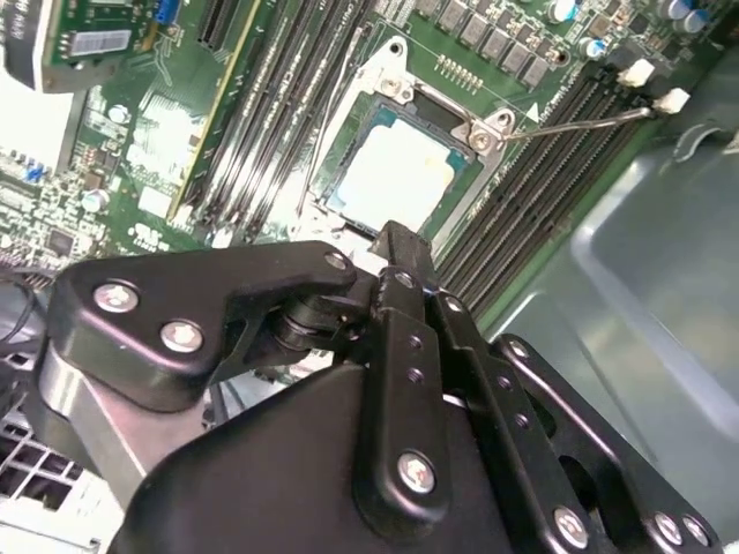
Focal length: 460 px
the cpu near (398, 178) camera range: 209 millimetres.
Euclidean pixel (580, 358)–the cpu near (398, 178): 111 millimetres.
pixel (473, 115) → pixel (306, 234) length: 98 millimetres.
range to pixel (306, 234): 232 millimetres.
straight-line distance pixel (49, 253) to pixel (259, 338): 196 millimetres.
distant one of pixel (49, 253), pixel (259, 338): Pixel (49, 253).
